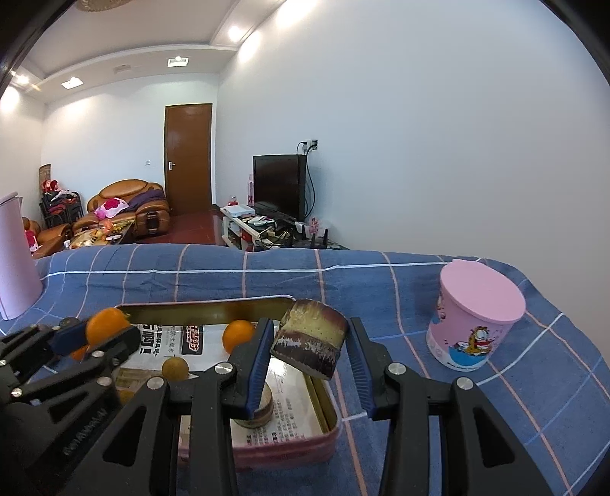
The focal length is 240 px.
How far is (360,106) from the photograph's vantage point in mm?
1076

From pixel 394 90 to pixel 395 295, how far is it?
1.123 meters

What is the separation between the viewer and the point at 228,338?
0.198 metres

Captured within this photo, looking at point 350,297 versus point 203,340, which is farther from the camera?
point 350,297

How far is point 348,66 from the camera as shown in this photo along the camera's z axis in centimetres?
103.9

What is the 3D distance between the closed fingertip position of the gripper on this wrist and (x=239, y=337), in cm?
9.7

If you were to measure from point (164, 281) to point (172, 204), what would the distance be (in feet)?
13.653

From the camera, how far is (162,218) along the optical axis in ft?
8.918

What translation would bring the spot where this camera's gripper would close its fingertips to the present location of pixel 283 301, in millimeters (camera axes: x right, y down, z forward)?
(-25, 2, 105)

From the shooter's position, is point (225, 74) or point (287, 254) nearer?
point (287, 254)

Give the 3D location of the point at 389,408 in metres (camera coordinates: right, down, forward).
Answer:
(0.026, 0.046, 0.061)

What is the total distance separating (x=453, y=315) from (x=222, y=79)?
463.8 centimetres

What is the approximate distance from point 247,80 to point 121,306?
3.097m

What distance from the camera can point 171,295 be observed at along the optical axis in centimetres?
25.3

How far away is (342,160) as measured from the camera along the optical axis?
1.292 metres

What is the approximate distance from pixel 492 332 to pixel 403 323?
0.384 feet

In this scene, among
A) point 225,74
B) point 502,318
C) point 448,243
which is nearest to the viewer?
point 502,318

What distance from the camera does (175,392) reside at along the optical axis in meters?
0.063

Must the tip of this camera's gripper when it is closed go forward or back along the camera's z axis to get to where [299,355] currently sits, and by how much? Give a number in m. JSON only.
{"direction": "back", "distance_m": 0.037}

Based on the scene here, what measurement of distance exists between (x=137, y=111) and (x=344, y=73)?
378.5 cm

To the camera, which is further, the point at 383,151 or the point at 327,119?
the point at 327,119

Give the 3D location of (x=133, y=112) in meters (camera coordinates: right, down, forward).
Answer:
(-3.001, -2.589, 2.537)

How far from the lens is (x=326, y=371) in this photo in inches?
3.67

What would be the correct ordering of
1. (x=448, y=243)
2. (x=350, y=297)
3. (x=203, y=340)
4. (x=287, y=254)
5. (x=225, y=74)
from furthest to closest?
1. (x=225, y=74)
2. (x=448, y=243)
3. (x=287, y=254)
4. (x=350, y=297)
5. (x=203, y=340)

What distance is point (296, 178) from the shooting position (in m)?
1.463

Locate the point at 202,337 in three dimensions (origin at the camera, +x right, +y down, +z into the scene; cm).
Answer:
(-11.1, 7.8, 22.0)

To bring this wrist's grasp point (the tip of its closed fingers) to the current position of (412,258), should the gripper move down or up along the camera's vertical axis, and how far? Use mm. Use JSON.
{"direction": "up", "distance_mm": 43}
